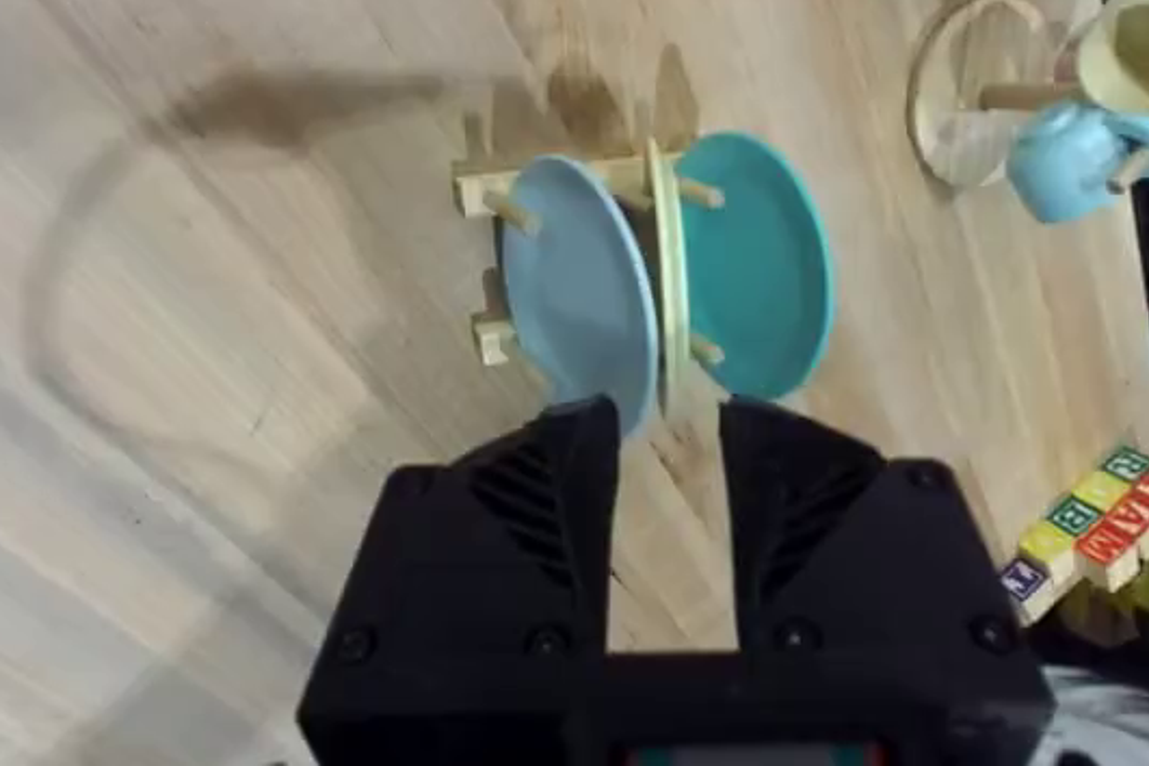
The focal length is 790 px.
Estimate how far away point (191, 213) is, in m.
0.302
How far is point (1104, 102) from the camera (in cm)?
33.7
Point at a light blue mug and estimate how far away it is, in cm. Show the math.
Pixel: (1076, 141)
Edge pixels: (1073, 101), (1113, 197)
Apparent size = √((1113 - 1073)² + (197 - 101)²) = 104 px
True size ≈ 4.5 cm
Distance from the camera = focal length × true size / apparent size = 790 × 4.5 / 104 = 34.2 cm
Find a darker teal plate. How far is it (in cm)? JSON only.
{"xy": [754, 239], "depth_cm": 32.0}
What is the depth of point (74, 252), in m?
0.290
